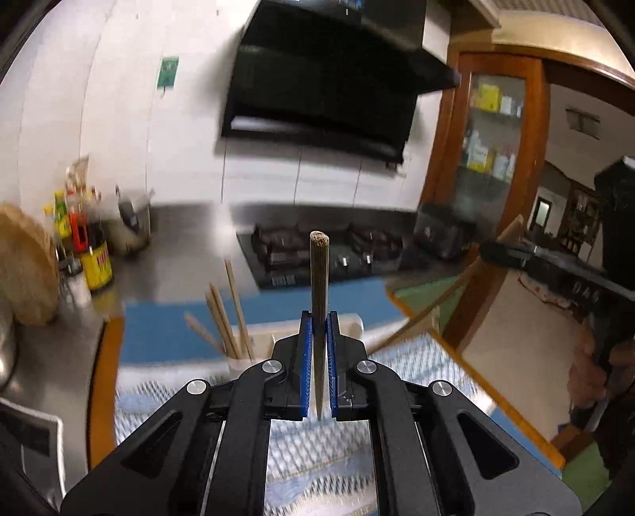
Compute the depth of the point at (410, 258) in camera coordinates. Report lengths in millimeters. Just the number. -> 1056
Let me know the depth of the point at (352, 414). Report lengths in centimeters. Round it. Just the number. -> 7
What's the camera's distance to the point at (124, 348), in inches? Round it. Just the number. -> 13
